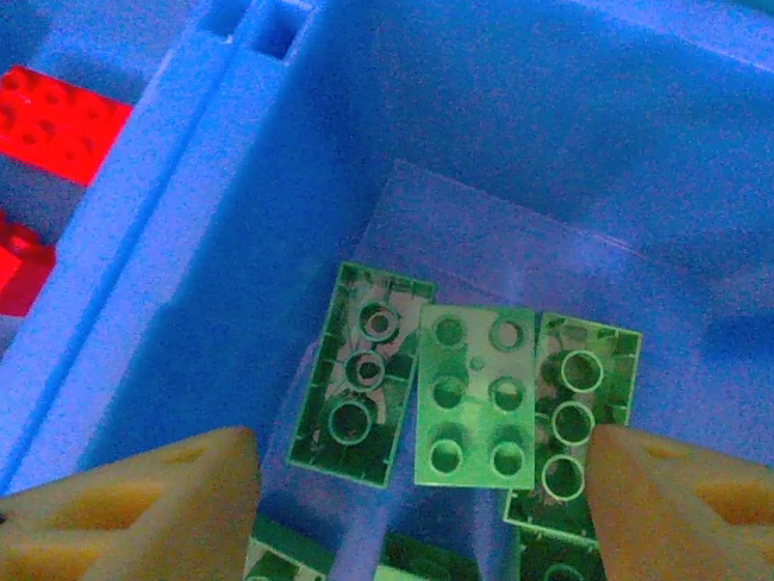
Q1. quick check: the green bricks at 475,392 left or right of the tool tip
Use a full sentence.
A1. Aligning the TCP with the green bricks at 475,392 requires a shift to the right.

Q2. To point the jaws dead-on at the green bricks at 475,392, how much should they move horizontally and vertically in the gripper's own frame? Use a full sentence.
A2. It's 1.5 centimeters to the right and 2.5 centimeters down in the gripper's frame.

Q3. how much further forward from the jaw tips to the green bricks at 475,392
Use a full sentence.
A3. The forward offset of the green bricks at 475,392 from the gripper's fingertips along the gripper's axis is 4.4 centimeters.

